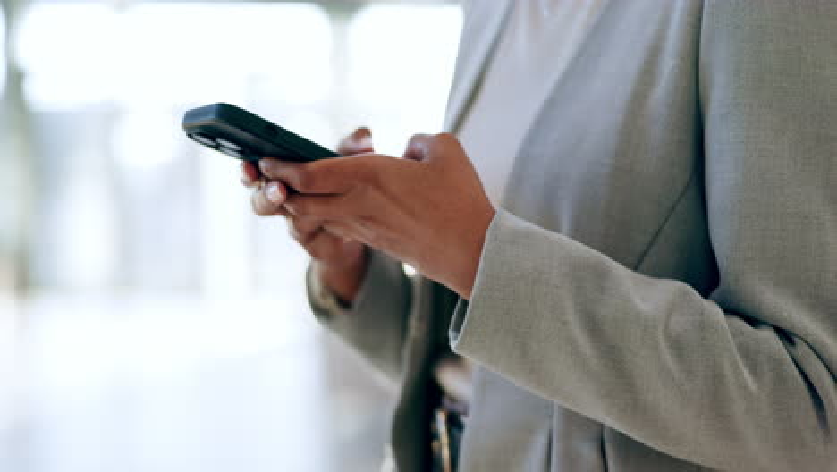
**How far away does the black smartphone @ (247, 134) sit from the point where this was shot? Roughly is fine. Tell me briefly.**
Approximately 88 centimetres.

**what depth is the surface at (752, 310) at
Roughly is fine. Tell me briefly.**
It's about 87 centimetres away.

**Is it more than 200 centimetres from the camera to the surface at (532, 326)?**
no

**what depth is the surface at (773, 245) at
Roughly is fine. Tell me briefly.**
86 centimetres from the camera.

